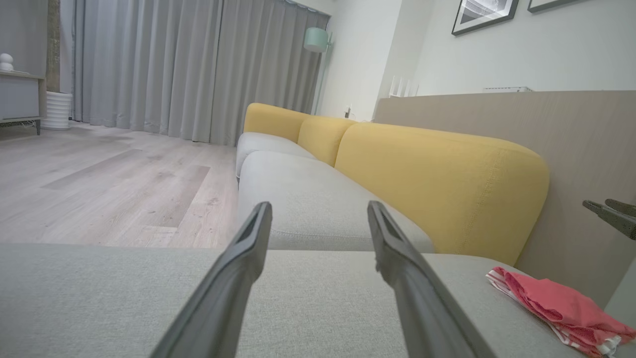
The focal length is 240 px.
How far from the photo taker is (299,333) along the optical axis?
24.6cm

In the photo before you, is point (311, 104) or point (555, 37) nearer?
point (555, 37)

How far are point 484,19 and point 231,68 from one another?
283.6 centimetres

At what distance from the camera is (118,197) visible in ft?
4.041

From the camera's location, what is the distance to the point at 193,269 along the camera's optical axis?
31.8 cm

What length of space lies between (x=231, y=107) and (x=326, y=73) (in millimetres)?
1345

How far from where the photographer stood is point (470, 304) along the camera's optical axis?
1.173ft

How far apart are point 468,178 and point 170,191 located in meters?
1.539

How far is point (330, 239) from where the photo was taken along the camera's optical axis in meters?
0.601

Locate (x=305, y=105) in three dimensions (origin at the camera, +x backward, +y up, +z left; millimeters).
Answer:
(-3555, 1241, 189)

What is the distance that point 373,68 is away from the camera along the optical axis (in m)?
1.962

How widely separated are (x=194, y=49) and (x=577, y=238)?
147.06 inches

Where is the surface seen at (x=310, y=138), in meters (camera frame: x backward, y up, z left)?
(-2.262, 0.478, 0.073)

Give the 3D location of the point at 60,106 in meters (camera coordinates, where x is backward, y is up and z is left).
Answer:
(-2.155, 0.795, 2.427)

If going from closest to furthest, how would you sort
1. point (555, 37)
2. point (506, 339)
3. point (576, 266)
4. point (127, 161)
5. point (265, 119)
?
point (506, 339)
point (576, 266)
point (555, 37)
point (127, 161)
point (265, 119)

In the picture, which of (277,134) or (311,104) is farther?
(311,104)

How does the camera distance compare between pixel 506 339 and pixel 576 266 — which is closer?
pixel 506 339

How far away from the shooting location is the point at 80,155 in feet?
5.588

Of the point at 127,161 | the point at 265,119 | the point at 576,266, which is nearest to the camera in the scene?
the point at 576,266

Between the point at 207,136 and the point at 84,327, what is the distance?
344.6cm

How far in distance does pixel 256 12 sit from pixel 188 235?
314.7 cm

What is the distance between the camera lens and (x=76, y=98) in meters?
2.714

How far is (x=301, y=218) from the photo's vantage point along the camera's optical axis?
2.051 ft
